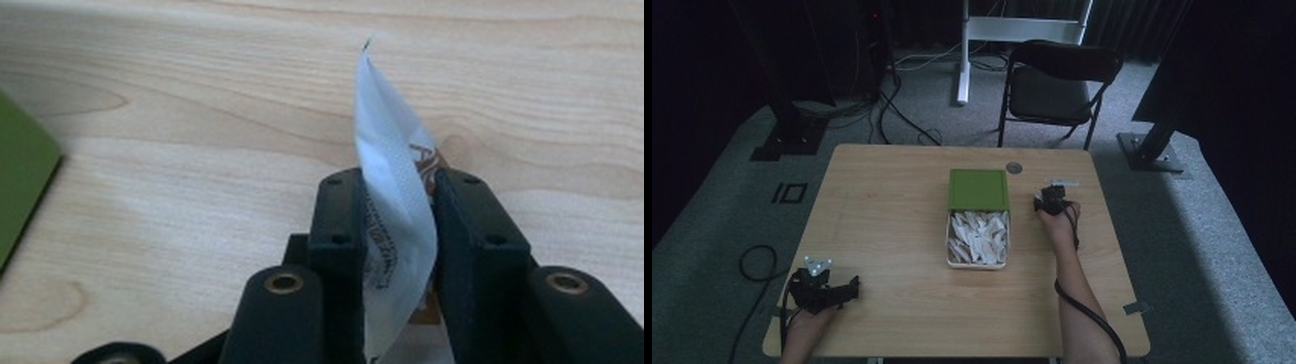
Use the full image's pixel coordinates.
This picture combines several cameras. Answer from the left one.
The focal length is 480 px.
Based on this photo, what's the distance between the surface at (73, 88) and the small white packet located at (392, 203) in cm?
12.4 centimeters
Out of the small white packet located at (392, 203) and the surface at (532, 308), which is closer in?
the surface at (532, 308)
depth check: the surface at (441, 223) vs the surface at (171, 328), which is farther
the surface at (171, 328)
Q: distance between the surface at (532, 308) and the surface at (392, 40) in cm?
11.4 centimeters
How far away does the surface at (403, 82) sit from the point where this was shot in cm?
15.1 centimeters
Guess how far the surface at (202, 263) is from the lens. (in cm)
12.8 centimeters
